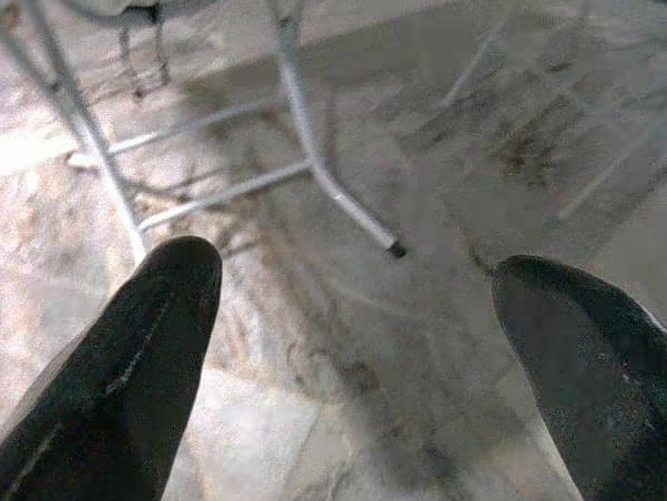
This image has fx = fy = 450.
- Could you estimate how far point (656, 213) is from the camera? (Unit: mm) Leave out the unit.
= 905
- Need the farther of point (562, 177) and point (450, 304) from the camera.
= point (562, 177)
- If you measured from the camera, would point (153, 347) or point (154, 170) be closer?
= point (153, 347)
- Report the depth value at point (411, 396). (Unit: mm) Leave out the unit.
= 726
- At what distance from the camera does point (524, 206) appear? (Unit: mm) Leave out the unit.
= 916
- Next, the distance between point (153, 347) and point (656, 213). (Unit: mm) Leave out the unit.
= 1081
